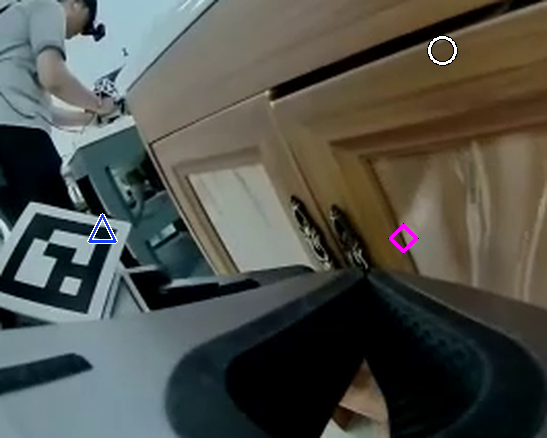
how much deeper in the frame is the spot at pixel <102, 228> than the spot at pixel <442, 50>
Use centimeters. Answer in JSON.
{"value_cm": 10.0}
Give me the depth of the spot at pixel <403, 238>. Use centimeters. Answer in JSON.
{"value_cm": 18.9}
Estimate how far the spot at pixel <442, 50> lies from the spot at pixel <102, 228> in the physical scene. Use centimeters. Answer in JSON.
{"value_cm": 20.9}
